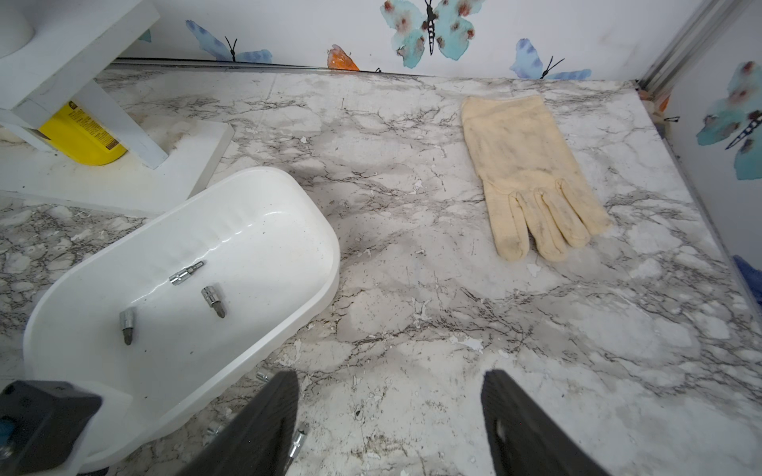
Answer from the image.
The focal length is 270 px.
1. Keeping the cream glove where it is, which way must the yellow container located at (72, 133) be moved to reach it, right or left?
Right.
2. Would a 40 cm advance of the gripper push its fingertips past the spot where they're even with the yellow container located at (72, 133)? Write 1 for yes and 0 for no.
1
